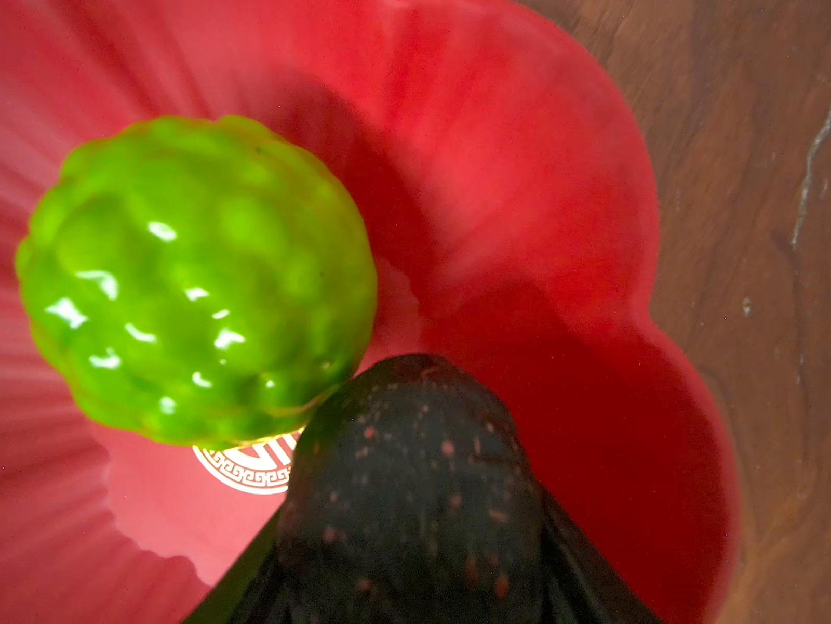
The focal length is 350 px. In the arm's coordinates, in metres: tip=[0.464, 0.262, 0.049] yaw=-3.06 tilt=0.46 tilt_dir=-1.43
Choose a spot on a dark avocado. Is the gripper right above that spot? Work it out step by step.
Dark avocado: at (414, 465)
Where the gripper would land: (416, 449)
Offset right in the picture: about 0.001 m
Offset up in the picture: about 0.023 m (measured parallel to the ground, though from here the point appears below the landing spot)
Picture right, in the arm's axes = (cos(yaw), sin(yaw)) = (cos(-3.06), sin(-3.06)) = (-0.997, -0.082)
Picture up, in the arm's axes = (-sin(yaw), cos(yaw)) = (0.082, -0.997)
Move = offset right * picture right + offset up * picture up = 0.001 * (-0.997, -0.082) + 0.023 * (0.082, -0.997) = (0.001, -0.023) m
Goal = tip + move = (0.464, 0.262) + (0.001, -0.023) = (0.465, 0.239) m
Distance to move = sqrt(0.001^2 + (-0.023)^2) = 0.023 m
Lined up (within 0.02 m)? 0.023 >= 0.02, so no
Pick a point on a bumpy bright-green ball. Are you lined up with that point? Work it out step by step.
Bumpy bright-green ball: at (197, 281)
Where the gripper would land: (416, 449)
Offset right in the picture: about -0.040 m
Offset up in the picture: about 0.054 m
Picture right, in the arm's axes = (cos(yaw), sin(yaw)) = (cos(-3.06), sin(-3.06)) = (-0.997, -0.082)
Picture up, in the arm's axes = (-sin(yaw), cos(yaw)) = (0.082, -0.997)
Move = offset right * picture right + offset up * picture up = -0.040 * (-0.997, -0.082) + 0.054 * (0.082, -0.997) = (0.044, -0.051) m
Goal = tip + move = (0.464, 0.262) + (0.044, -0.051) = (0.508, 0.211) m
Distance to move = sqrt(0.044^2 + (-0.051)^2) = 0.067 m
Lined up (within 0.02 m)? 0.067 >= 0.02, so no
